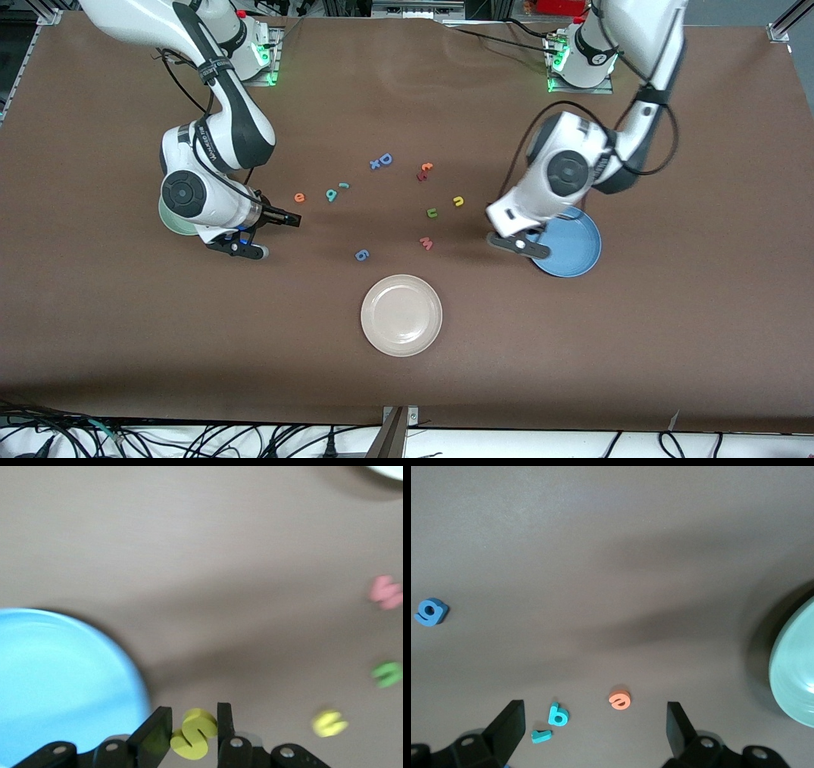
How far back from the lens is the spot at <261, 467>?
=> 25.3 cm.
How far off is the spot at <36, 531> from whoever took this picture?
=> 25.5 cm.
Need depth of the spot at <310, 748> from the camera.
=> 31.5 cm.
depth from camera for the blue plate at <40, 682>
=> 27.5 cm.
